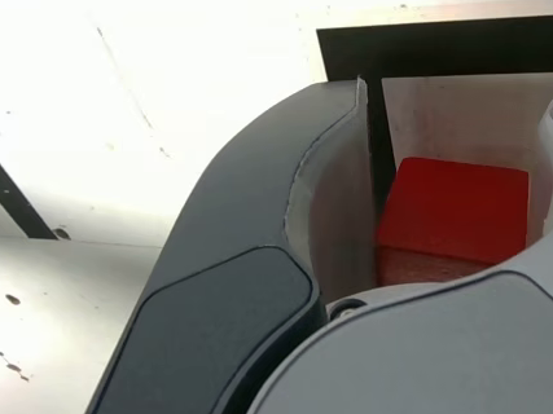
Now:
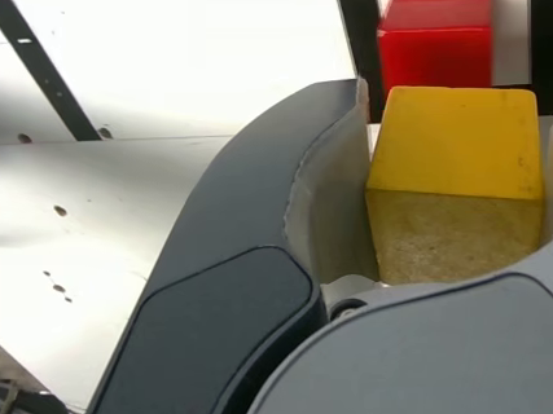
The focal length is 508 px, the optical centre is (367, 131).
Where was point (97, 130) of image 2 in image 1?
[52, 229]
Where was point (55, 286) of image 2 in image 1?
[9, 365]
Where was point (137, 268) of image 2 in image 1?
[102, 358]
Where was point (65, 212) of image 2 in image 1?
[18, 301]
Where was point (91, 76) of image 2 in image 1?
[43, 178]
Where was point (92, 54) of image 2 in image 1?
[43, 157]
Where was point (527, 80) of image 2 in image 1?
out of view
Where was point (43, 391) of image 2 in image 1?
hidden
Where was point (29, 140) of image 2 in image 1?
out of view
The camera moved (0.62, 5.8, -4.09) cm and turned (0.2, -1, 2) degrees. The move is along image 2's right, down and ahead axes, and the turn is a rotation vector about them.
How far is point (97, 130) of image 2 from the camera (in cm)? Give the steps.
Match in image 1: (52, 229)
Lens distortion: small
With the camera's turn undone = (52, 229) rotated by (-0.2, 1, -2) degrees = (68, 240)
Shift in y = 240 - 130 = 110 px
Pixels from centre = 240 - 131 = 109 px
Depth = (focal length * move down - pixels from centre * move ahead) / shift = (508 * 5.8 - 109 * (-4.09)) / 110 = (2946.4 - (-445.81)) / 110 = 3392.21 / 110 = 30.8 cm
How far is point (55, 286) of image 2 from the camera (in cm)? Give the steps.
Match in image 1: (9, 365)
Lens distortion: small
With the camera's turn undone = (9, 365) rotated by (-0.2, 1, -2) degrees = (30, 376)
Shift in y = 376 - 286 = 90 px
Pixels from centre = 376 - 131 = 245 px
Depth = (focal length * move down - pixels from centre * move ahead) / shift = (508 * 5.8 - 245 * (-4.09)) / 90 = (2946.4 - (-1002.05)) / 90 = 3948.45 / 90 = 43.9 cm
